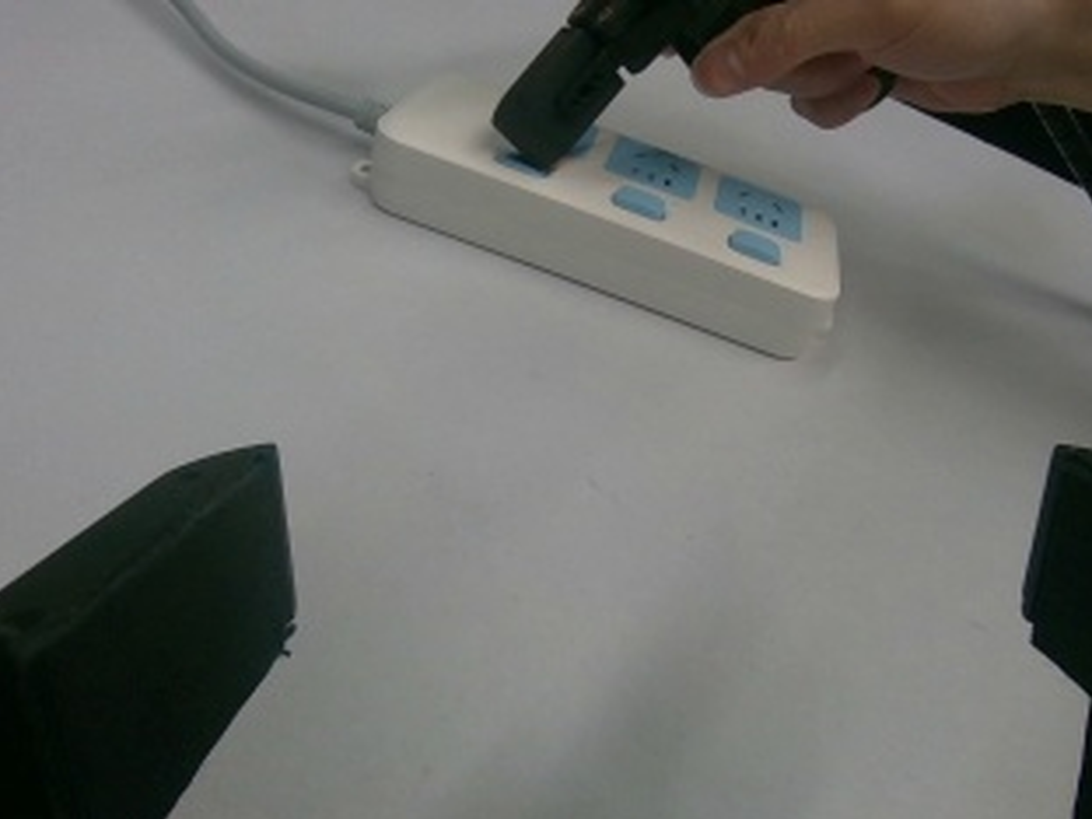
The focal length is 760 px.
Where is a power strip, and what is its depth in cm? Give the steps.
Position in the image: (635, 222)
Edges: (378, 126), (834, 295)
Apparent size = √((834 - 378)² + (295 - 126)²) = 486 px
Physical size ≈ 16.2 cm
Distance from the camera = focal length · physical size / apparent size = 760 · 16.2 / 486 = 25.3 cm
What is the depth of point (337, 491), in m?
0.178
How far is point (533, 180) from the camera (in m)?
0.252
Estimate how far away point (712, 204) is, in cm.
27.3
